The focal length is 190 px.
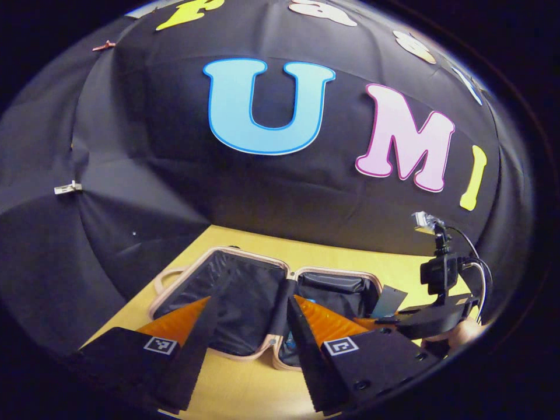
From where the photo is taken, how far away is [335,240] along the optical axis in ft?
2.14

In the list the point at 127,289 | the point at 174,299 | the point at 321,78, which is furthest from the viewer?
the point at 127,289

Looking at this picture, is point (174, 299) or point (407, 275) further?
point (407, 275)

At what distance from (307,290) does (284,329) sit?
0.600ft

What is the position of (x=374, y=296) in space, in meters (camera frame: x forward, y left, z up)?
(0.373, -0.237, -0.234)

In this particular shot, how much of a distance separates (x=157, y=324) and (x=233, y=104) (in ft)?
1.61

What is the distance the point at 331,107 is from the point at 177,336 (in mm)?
522

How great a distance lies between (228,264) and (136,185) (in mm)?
436

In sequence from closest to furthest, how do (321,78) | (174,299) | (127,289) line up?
1. (174,299)
2. (321,78)
3. (127,289)

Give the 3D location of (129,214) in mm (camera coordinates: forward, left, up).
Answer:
(501, 513, -16)

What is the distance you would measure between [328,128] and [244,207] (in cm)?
37.8

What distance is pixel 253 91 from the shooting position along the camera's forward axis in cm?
37.5

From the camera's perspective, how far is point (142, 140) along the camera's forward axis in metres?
0.45

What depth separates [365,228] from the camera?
59.5cm

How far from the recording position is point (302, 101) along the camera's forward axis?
1.262ft

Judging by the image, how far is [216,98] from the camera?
0.38m

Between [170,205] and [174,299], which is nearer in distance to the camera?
[174,299]

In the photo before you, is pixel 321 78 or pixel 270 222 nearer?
pixel 321 78

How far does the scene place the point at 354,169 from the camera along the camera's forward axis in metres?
0.47

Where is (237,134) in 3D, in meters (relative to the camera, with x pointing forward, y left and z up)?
(0.430, 0.101, 0.215)

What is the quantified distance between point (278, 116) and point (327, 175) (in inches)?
8.44

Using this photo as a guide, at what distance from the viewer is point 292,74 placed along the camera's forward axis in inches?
13.60

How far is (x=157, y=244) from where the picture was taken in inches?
24.27
